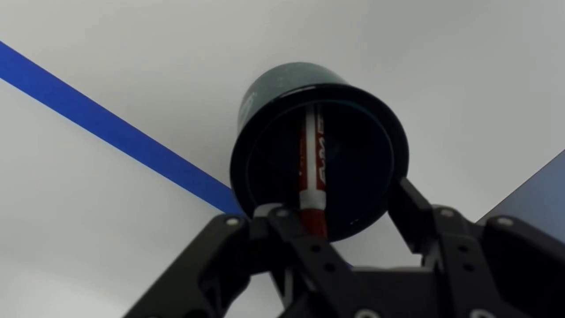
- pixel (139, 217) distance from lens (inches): 11.5
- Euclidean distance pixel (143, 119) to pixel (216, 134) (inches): 2.2
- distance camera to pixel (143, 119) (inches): 9.9
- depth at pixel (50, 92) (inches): 9.3
